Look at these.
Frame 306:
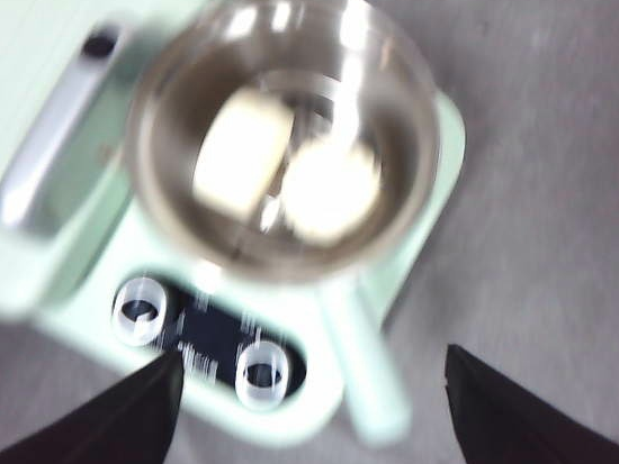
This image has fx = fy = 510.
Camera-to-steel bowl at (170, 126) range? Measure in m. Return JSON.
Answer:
{"estimate_m": 0.253}
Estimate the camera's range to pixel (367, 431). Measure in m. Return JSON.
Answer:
{"estimate_m": 0.257}
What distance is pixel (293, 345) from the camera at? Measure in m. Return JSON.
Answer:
{"estimate_m": 0.322}
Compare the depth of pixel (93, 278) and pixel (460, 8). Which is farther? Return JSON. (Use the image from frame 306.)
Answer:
{"estimate": "pixel (460, 8)"}
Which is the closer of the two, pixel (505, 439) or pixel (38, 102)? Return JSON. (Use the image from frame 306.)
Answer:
{"estimate": "pixel (505, 439)"}
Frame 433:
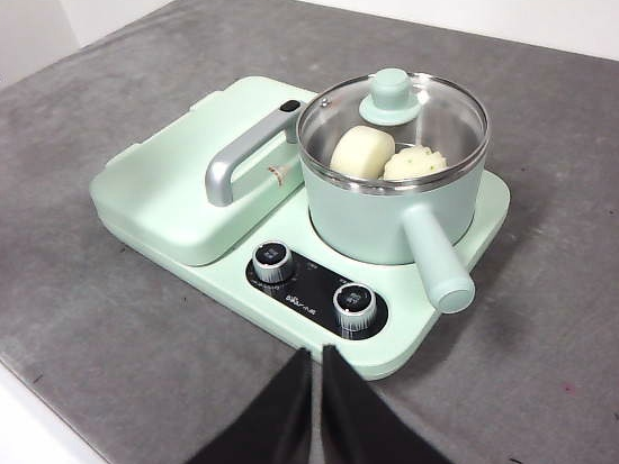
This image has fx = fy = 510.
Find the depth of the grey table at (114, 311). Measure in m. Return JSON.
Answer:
{"estimate_m": 0.496}
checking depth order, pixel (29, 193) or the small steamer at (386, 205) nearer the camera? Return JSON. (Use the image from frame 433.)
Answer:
{"estimate": "small steamer at (386, 205)"}
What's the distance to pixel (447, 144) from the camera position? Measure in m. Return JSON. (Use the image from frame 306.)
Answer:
{"estimate_m": 0.327}
